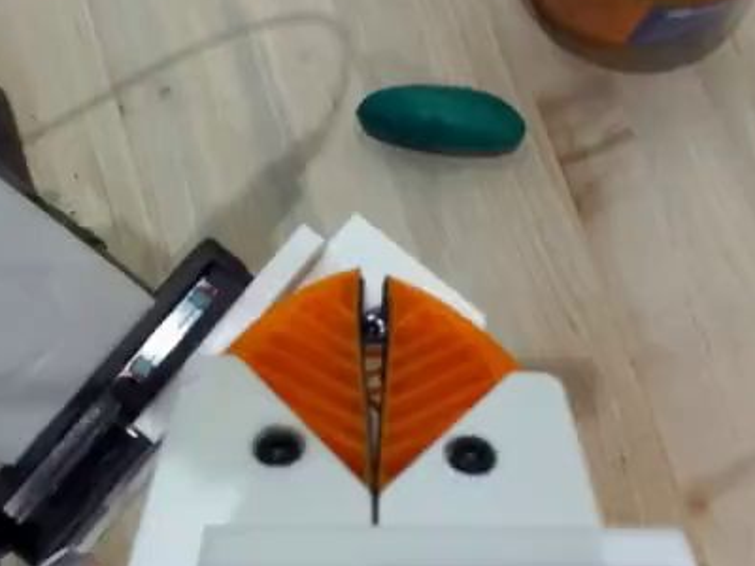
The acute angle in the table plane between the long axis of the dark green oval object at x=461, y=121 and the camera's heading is 83°.
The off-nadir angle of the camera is 5°.
